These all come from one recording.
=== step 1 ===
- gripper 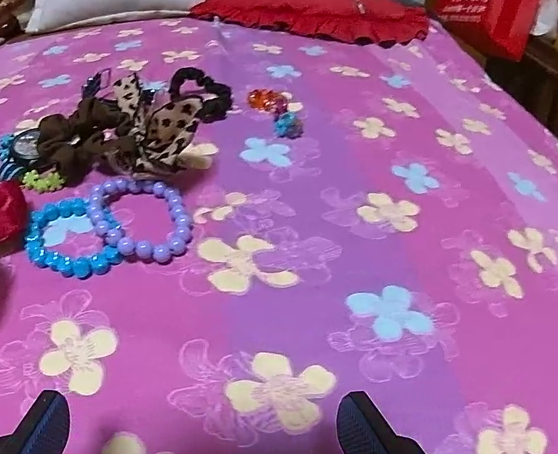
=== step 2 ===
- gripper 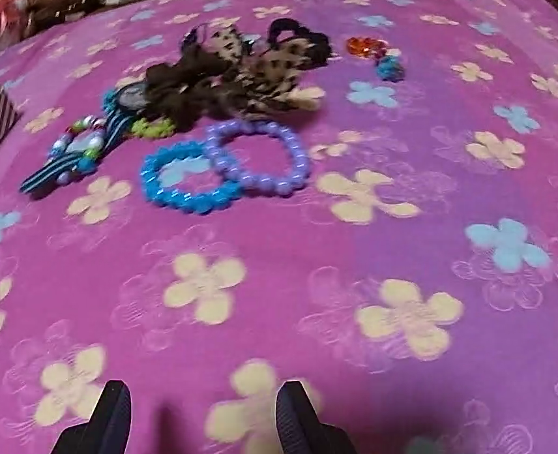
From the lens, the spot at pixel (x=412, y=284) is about 6.7 in away.
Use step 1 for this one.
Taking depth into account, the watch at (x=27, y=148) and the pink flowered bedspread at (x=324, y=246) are 8.6 in apart.
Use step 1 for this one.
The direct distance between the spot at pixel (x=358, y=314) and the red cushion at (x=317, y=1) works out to 21.5 in.
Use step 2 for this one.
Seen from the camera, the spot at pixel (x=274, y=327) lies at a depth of 6.3 in.
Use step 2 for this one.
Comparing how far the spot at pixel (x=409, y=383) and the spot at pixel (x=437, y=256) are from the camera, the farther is the spot at pixel (x=437, y=256).
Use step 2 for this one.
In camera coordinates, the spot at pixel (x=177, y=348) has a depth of 6.1 in.
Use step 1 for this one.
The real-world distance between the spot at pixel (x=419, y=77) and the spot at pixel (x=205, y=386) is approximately 18.8 in.
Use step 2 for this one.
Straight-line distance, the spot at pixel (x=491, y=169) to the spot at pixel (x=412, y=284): 4.2 in.
